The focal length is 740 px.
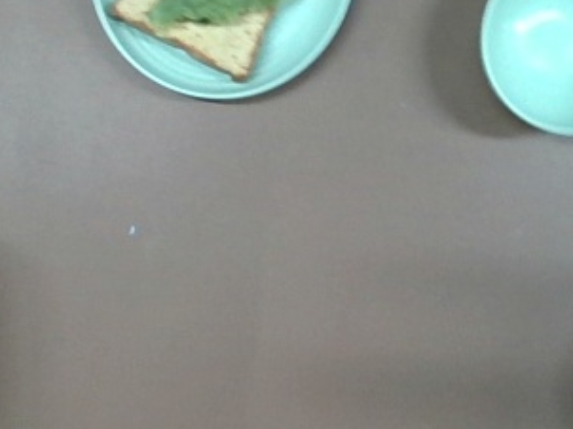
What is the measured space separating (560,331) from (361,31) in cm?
28.6

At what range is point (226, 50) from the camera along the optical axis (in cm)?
57.0

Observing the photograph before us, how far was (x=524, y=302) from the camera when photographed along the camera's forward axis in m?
0.61

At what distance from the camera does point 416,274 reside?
1.985 ft

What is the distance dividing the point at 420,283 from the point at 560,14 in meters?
0.22

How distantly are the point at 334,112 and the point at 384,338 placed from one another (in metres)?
0.19

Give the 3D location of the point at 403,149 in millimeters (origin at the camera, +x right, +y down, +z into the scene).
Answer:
(90, -50, 600)

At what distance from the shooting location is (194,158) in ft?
1.95

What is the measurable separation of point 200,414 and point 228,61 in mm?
287

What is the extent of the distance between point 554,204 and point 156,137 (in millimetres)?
318

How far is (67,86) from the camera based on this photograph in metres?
0.59

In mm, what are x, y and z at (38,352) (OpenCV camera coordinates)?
(-210, 116, 598)

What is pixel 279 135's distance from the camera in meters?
0.60

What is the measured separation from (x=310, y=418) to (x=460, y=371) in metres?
0.13

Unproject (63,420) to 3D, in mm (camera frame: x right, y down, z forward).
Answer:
(-191, 177, 602)

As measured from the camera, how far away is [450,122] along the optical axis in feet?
1.97

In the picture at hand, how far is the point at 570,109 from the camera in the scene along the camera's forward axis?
582 mm

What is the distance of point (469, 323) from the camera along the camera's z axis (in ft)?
2.00
